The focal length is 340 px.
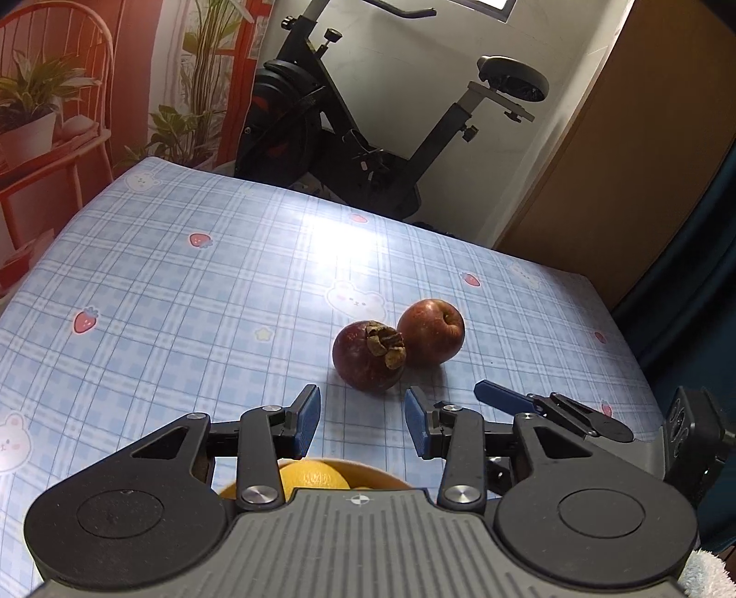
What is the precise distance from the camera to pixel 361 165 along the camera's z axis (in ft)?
2.726

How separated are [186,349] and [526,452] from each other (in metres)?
0.265

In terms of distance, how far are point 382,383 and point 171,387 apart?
0.544ft

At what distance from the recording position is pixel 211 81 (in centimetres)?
72.9

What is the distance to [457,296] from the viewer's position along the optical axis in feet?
1.392

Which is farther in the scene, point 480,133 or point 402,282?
point 480,133

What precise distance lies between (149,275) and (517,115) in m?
0.929

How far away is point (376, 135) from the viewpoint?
1.219 meters

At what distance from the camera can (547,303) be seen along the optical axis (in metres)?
0.488

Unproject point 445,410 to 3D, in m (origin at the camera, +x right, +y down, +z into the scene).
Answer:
(0.029, 0.034, 0.113)

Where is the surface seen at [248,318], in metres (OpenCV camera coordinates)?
(-0.102, 0.006, 0.303)

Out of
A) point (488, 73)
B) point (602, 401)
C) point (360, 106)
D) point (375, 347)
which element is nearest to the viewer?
point (375, 347)

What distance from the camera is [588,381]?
39.4cm

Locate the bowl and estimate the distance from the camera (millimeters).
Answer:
(381,481), 216 millimeters

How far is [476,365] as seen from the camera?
35.2 cm

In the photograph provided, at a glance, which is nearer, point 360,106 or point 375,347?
point 375,347

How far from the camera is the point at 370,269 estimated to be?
40.6 cm

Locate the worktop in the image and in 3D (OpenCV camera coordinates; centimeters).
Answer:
(183, 294), at (-16.7, -1.7, 29.6)

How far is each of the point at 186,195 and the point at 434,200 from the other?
3.536 ft
